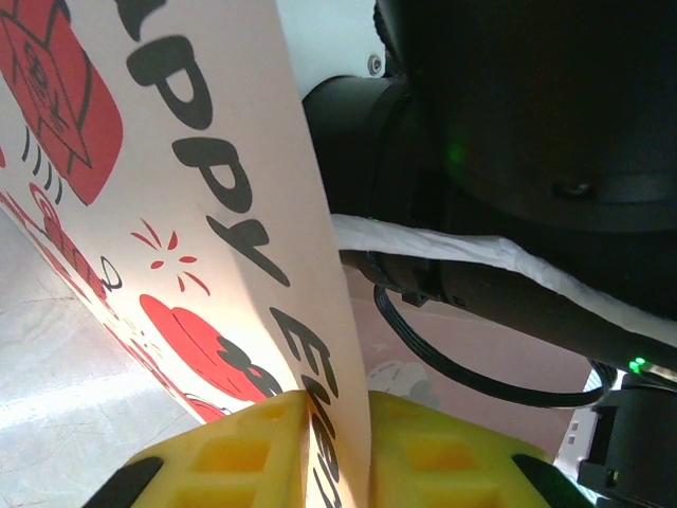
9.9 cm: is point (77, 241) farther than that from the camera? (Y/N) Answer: Y.
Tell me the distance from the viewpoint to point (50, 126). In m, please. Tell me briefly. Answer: In this image, the depth of point (50, 126) is roughly 0.111 m.
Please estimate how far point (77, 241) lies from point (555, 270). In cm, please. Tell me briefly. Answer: The straight-line distance between point (77, 241) and point (555, 270) is 15.5 cm.
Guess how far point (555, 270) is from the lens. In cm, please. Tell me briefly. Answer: Point (555, 270) appears at a camera distance of 7.6 cm.
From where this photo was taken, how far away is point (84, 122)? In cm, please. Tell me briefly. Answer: Point (84, 122) is at a depth of 9.6 cm.
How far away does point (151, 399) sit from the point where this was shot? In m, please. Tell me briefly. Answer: The camera is separated from point (151, 399) by 0.306 m.
